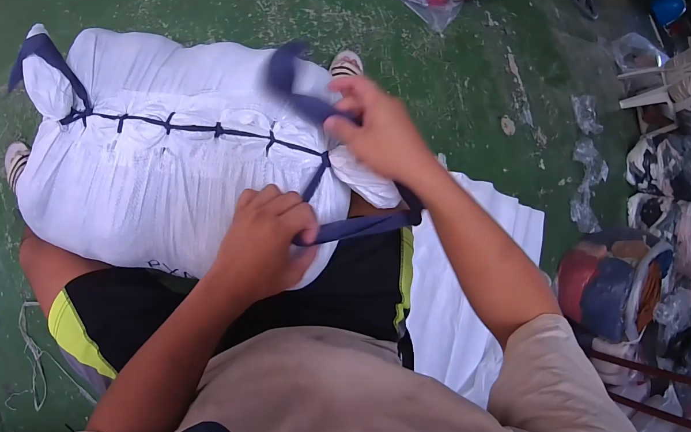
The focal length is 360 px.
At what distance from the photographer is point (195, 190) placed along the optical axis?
370 mm

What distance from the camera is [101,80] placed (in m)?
0.344

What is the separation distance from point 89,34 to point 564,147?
6.188 ft

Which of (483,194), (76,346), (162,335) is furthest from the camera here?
(483,194)

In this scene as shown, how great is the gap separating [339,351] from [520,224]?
110.0 cm

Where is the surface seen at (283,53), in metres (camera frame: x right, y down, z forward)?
(-0.069, -0.187, 0.375)

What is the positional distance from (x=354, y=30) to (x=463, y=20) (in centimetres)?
56.2

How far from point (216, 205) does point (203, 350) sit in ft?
0.529

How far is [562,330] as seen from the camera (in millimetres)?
298

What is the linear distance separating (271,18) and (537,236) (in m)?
1.266

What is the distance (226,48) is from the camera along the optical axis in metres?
0.421

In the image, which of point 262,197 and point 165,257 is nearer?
point 262,197

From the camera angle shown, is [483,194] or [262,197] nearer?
[262,197]

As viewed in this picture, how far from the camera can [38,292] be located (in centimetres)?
36.3

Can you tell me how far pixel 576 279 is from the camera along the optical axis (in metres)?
1.397

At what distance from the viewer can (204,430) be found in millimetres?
226

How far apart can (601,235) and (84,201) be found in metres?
2.151

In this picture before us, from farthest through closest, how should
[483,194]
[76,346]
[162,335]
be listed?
[483,194]
[76,346]
[162,335]

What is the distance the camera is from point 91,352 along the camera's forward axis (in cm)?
34.0

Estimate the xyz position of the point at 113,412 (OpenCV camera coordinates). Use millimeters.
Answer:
(-197, 177, 226)

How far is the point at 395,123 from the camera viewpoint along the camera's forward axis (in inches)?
13.39

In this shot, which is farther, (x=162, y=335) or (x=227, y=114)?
(x=227, y=114)

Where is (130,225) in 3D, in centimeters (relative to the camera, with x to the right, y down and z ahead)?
(-24.1, 1.3, 34.6)
